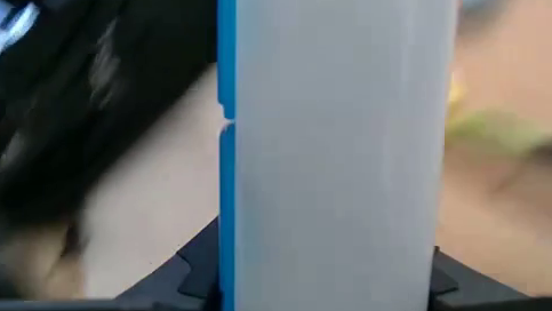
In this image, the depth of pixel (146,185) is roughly 0.364 meters.
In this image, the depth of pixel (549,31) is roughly 0.251 meters.
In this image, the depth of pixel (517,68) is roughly 0.249 meters.
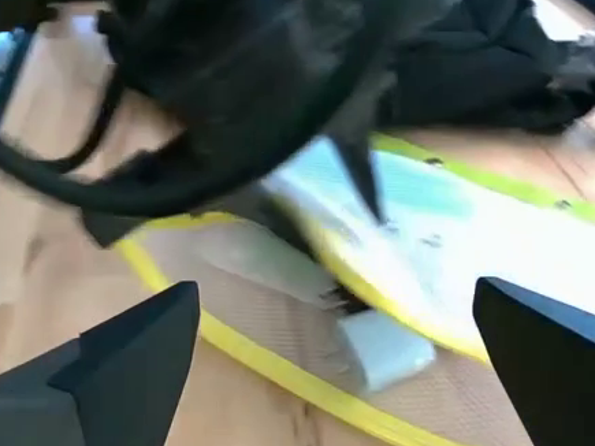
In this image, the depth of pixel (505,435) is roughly 0.245 meters.
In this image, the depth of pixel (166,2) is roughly 0.149 meters.
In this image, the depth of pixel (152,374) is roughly 0.079 meters.
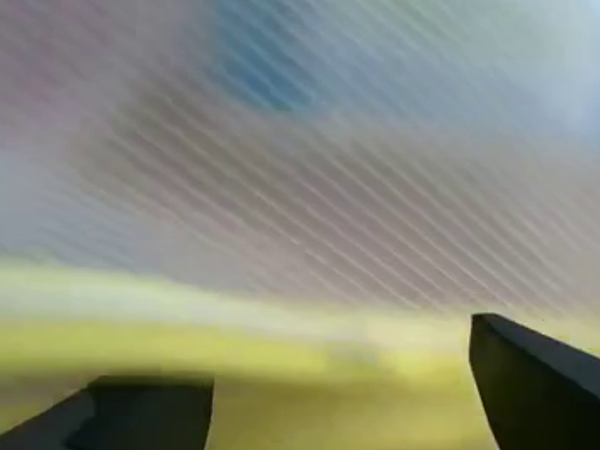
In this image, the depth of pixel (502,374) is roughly 0.092 meters.
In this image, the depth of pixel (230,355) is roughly 0.112 meters.
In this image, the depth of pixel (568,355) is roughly 0.083 meters.
